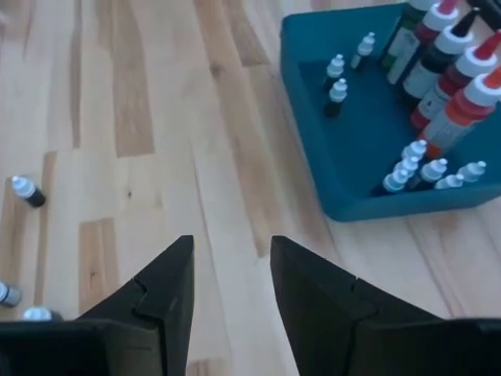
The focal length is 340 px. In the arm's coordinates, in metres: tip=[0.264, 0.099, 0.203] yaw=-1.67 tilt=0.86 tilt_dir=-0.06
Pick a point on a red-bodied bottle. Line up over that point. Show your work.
Red-bodied bottle: pixel (476, 62)
Spot straight below the gripper: (222, 328)
Gap right in the picture ≈ 0.239 m
Gap up in the picture ≈ 0.220 m
Picture right, in the arm's axes = (cos(yaw), sin(yaw)) = (cos(-1.67), sin(-1.67)) = (-0.099, -0.995)
Picture up, in the arm's axes = (-sin(yaw), cos(yaw)) = (0.995, -0.099)
Move = gap right * picture right + gap up * picture up = 0.239 * (-0.099, -0.995) + 0.220 * (0.995, -0.099) = (0.195, -0.260) m
Target = tip + move = (0.264, 0.099) + (0.195, -0.260) = (0.459, -0.161) m
Length of the move = sqrt(0.195^2 + (-0.260)^2) = 0.325 m
Already lined up (within 0.02 m)? 0.325 >= 0.02, so no
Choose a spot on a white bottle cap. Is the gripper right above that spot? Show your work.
White bottle cap: pixel (339, 88)
Spot straight below the gripper: (222, 328)
Gap right in the picture ≈ 0.136 m
Gap up in the picture ≈ 0.246 m
Picture right, in the arm's axes = (cos(yaw), sin(yaw)) = (cos(-1.67), sin(-1.67)) = (-0.099, -0.995)
Picture up, in the arm's axes = (-sin(yaw), cos(yaw)) = (0.995, -0.099)
Move = gap right * picture right + gap up * picture up = 0.136 * (-0.099, -0.995) + 0.246 * (0.995, -0.099) = (0.231, -0.160) m
Target = tip + move = (0.264, 0.099) + (0.231, -0.160) = (0.495, -0.061) m
Length of the move = sqrt(0.231^2 + (-0.160)^2) = 0.281 m
Lined up (within 0.02 m)? 0.281 >= 0.02, so no
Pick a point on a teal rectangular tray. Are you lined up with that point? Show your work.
Teal rectangular tray: pixel (353, 142)
Spot straight below the gripper: (222, 328)
Gap right in the picture ≈ 0.158 m
Gap up in the picture ≈ 0.203 m
Picture right, in the arm's axes = (cos(yaw), sin(yaw)) = (cos(-1.67), sin(-1.67)) = (-0.099, -0.995)
Picture up, in the arm's axes = (-sin(yaw), cos(yaw)) = (0.995, -0.099)
Move = gap right * picture right + gap up * picture up = 0.158 * (-0.099, -0.995) + 0.203 * (0.995, -0.099) = (0.186, -0.177) m
Target = tip + move = (0.264, 0.099) + (0.186, -0.177) = (0.450, -0.078) m
Length of the move = sqrt(0.186^2 + (-0.177)^2) = 0.257 m
Lined up (within 0.02 m)? 0.257 >= 0.02, so no
